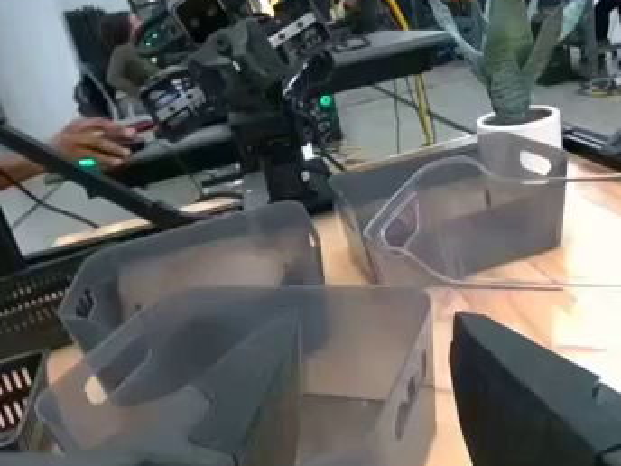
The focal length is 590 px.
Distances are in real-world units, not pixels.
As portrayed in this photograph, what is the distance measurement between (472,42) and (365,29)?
20.19 inches

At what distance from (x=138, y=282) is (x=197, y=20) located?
0.236 meters

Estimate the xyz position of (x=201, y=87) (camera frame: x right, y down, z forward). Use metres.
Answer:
(-0.100, -0.134, 0.537)

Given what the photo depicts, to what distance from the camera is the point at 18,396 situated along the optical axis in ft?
1.448

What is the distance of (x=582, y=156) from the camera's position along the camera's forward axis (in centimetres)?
69.9

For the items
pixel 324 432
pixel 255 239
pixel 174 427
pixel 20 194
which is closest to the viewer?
pixel 174 427

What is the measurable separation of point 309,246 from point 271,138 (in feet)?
0.775

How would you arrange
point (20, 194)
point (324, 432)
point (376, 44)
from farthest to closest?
1. point (376, 44)
2. point (20, 194)
3. point (324, 432)

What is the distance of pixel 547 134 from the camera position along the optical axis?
0.654 metres

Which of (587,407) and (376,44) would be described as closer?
(587,407)

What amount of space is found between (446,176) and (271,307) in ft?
0.663

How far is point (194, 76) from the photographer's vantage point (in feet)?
1.751

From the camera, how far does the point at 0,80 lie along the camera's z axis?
13.235 ft

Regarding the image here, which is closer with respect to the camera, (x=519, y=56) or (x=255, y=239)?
(x=255, y=239)

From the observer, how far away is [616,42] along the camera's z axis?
3763 millimetres

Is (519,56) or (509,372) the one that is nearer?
(509,372)

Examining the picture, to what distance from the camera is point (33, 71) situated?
4.020 metres

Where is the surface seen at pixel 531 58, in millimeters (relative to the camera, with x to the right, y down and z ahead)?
(245, -193, 633)

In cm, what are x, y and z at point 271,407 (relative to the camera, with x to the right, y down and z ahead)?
(-0.5, 2.2, 7.4)

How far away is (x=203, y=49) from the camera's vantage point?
20.43 inches

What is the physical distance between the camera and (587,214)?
59.8 cm

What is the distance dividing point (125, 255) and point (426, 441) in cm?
28.3

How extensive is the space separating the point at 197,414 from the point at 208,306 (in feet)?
1.094
